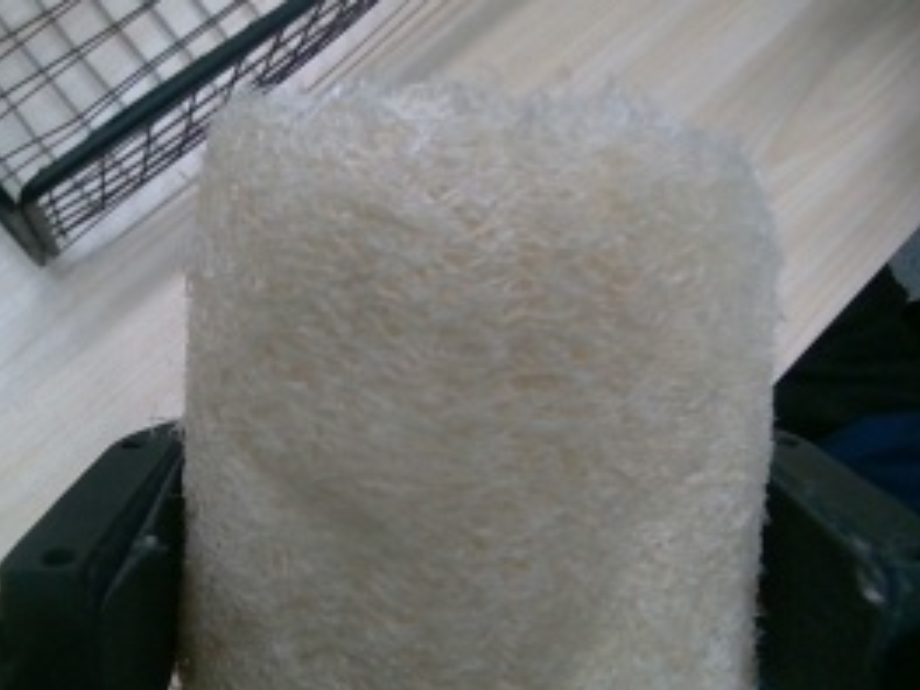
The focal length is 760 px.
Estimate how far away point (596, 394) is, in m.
0.07
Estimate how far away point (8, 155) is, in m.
0.21
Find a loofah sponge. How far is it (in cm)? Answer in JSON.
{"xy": [484, 281], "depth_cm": 6.4}
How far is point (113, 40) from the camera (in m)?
0.22
